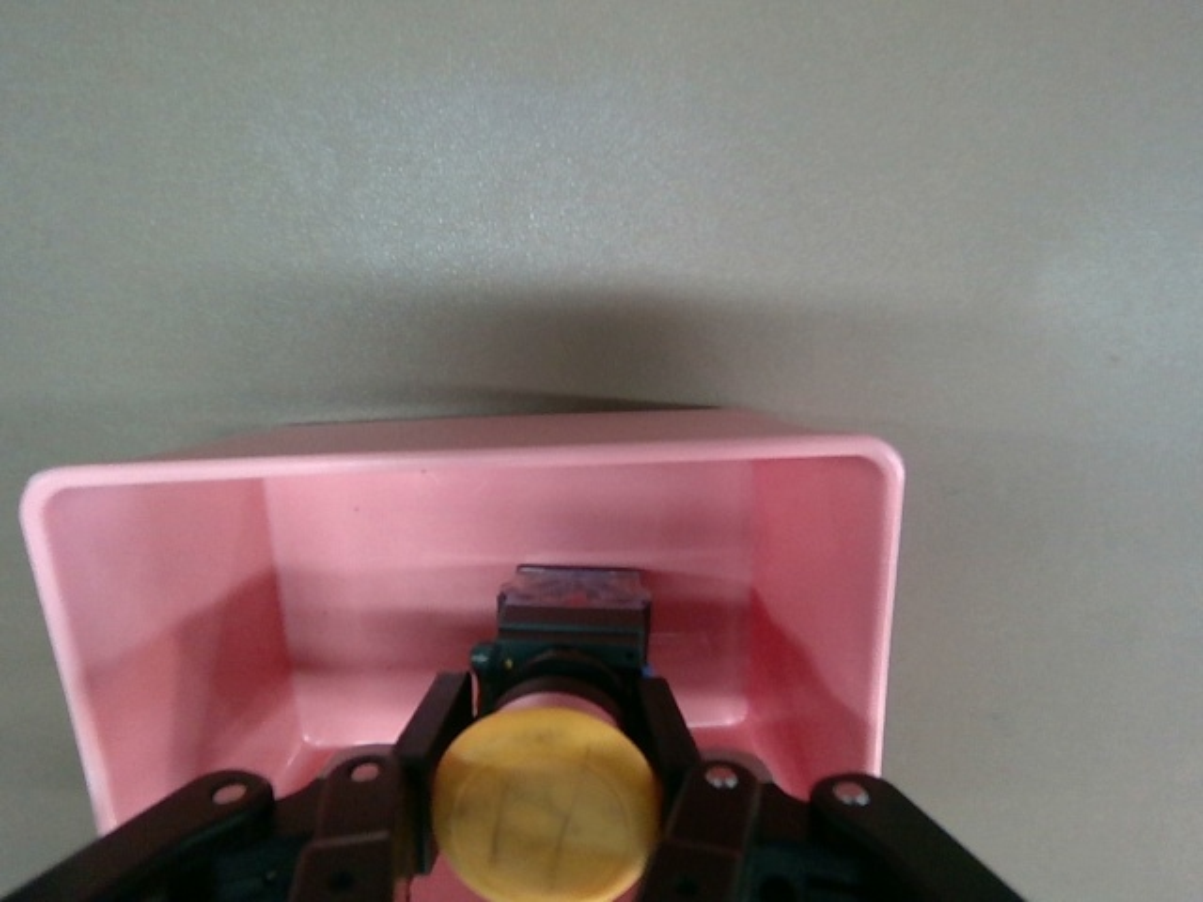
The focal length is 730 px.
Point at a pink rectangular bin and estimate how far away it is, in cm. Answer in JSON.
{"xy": [260, 596], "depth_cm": 18.2}
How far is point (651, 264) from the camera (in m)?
0.181
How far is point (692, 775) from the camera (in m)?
0.115
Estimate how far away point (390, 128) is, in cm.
17.1
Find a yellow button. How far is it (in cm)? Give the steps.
Pixel: (546, 807)
Opposite edges: (433, 805), (658, 805)
Apparent size = 658 - 433 = 225 px
Actual size ≈ 3.8 cm
Depth = focal length × actual size / apparent size = 730 × 3.8 / 225 = 12.3 cm
